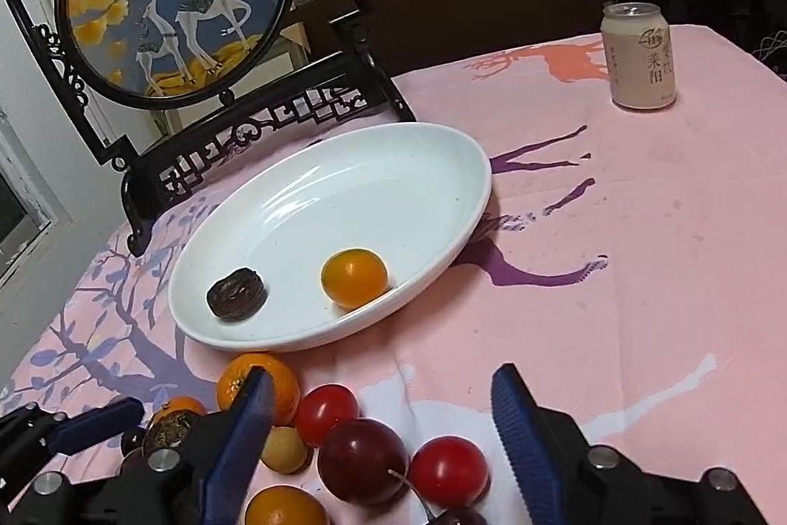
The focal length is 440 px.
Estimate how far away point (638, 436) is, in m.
0.145
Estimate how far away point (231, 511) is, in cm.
7.5
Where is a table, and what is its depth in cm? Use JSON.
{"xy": [709, 296], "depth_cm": 17.2}
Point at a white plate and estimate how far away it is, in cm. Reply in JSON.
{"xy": [428, 154], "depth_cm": 35.1}
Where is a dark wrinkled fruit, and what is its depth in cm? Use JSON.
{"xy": [237, 294], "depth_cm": 27.6}
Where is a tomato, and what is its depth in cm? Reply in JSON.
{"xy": [449, 470], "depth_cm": 14.6}
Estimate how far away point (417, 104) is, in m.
0.496
